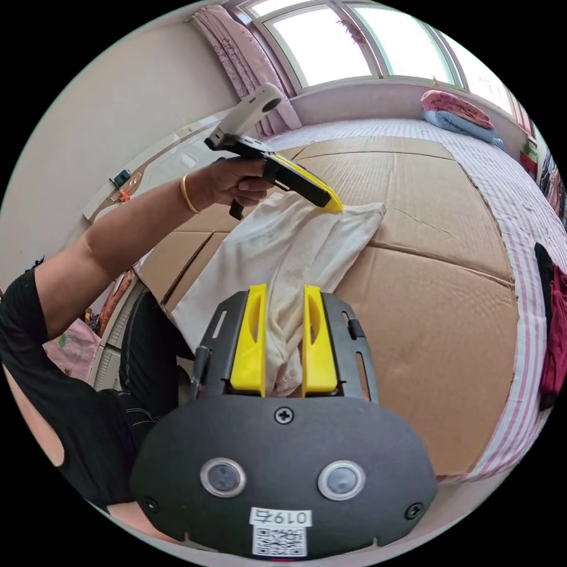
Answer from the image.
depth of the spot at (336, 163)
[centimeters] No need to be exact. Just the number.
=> 83
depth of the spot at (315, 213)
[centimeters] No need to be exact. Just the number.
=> 50
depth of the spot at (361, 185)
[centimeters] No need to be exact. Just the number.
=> 60
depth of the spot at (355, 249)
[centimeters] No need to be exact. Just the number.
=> 40
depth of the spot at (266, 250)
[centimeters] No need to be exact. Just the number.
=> 53
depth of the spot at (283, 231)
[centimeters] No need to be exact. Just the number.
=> 54
